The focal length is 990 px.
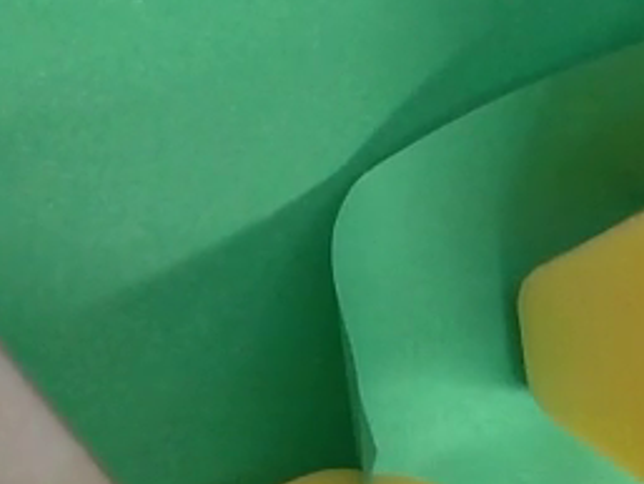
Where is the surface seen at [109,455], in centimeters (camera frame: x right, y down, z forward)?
(-1.8, 1.8, 8.8)

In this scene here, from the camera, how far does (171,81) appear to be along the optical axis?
0.297 feet

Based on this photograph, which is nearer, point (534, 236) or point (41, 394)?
point (41, 394)

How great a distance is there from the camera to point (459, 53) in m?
0.106

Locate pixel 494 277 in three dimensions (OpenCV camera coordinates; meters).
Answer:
(0.018, 0.004, 0.105)

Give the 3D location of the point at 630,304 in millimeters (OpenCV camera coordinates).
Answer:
(25, 5, 79)

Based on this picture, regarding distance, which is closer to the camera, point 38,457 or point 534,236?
point 38,457

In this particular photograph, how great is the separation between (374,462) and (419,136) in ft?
0.109

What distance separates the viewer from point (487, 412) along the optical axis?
104 millimetres

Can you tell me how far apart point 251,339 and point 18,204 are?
25 mm

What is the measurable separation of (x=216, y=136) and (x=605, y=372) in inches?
1.61

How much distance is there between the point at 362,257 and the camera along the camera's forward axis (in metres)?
0.098

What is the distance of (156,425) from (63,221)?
0.065 feet

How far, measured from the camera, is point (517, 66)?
109 mm

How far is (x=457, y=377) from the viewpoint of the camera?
0.102 metres

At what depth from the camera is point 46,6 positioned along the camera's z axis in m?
0.086

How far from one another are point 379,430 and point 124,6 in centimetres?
4.7

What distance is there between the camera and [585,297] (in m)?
0.087

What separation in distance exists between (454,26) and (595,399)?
4.2 centimetres

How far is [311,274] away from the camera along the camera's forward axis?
0.318 ft
